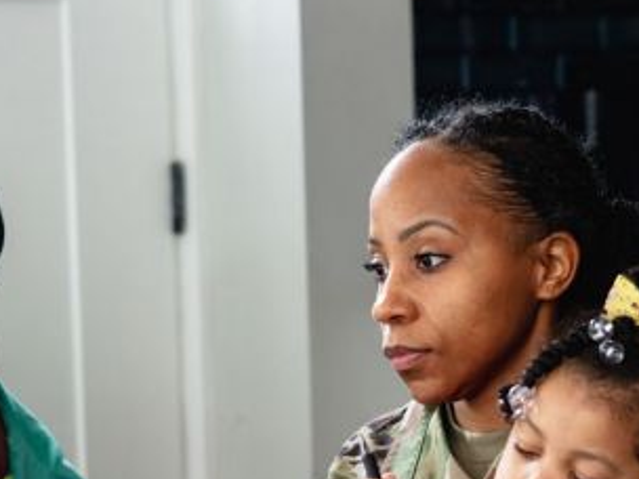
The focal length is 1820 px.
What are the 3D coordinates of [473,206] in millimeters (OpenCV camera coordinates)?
(146, -31, 1722)

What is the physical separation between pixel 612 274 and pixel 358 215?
3.82ft

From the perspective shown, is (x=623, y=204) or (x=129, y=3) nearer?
(x=623, y=204)

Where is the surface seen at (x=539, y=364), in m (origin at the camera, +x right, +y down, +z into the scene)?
(0.19, 0.11, 1.55)

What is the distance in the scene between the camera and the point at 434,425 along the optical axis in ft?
5.87

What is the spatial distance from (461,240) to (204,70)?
1.45 metres

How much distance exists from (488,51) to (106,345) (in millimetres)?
988

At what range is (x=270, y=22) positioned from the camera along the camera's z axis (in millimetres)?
2941

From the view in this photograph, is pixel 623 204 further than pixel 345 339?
No

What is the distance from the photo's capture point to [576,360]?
153 cm

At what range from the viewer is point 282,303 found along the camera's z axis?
9.63 ft

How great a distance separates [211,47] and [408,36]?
0.34m

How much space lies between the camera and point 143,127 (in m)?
3.11

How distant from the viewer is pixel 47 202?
3032 millimetres

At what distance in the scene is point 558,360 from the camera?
5.07ft

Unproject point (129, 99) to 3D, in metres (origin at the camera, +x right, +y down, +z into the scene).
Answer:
(-0.32, -0.24, 3.10)

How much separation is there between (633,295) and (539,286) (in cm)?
21

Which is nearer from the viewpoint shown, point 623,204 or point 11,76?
point 623,204

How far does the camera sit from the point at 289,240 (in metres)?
2.91

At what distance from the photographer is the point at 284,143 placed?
2917 millimetres

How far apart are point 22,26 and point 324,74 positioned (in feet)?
1.69
